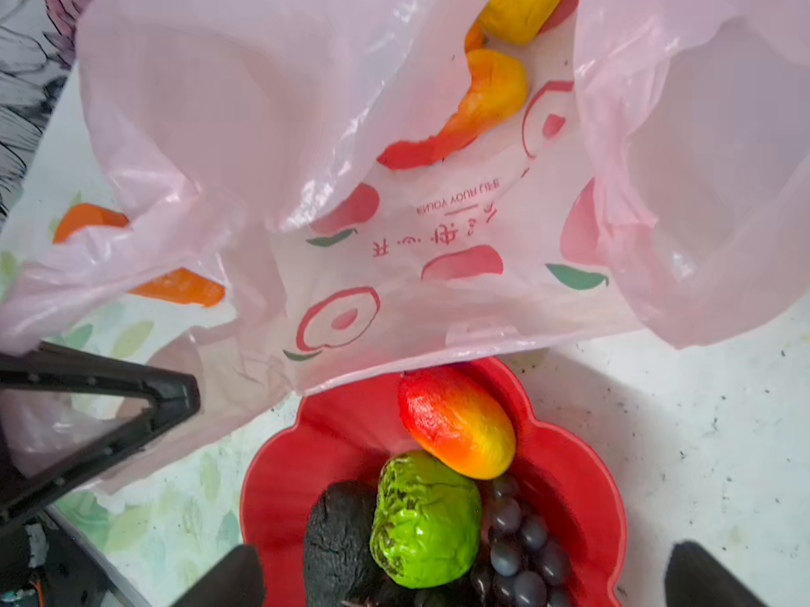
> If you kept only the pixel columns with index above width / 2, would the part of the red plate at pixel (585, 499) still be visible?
yes
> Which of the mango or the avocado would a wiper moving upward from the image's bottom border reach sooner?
the avocado
